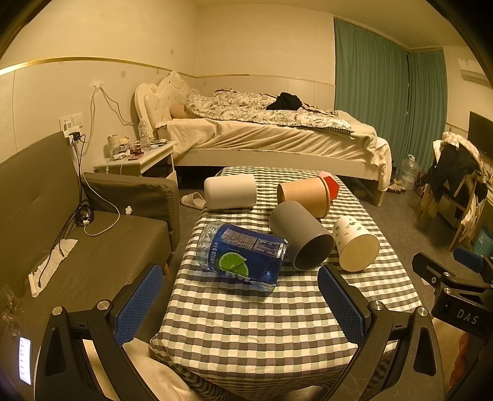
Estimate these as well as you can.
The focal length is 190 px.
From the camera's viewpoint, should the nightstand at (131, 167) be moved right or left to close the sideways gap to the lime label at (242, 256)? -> right
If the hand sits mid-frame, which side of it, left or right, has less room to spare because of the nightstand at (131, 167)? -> left
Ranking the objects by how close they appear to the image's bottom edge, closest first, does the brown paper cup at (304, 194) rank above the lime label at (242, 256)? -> no
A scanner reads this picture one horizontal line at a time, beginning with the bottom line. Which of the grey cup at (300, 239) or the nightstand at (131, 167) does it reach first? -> the grey cup
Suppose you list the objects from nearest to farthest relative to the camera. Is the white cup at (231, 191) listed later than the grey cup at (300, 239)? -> yes
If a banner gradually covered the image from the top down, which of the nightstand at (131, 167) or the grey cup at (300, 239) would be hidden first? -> the nightstand
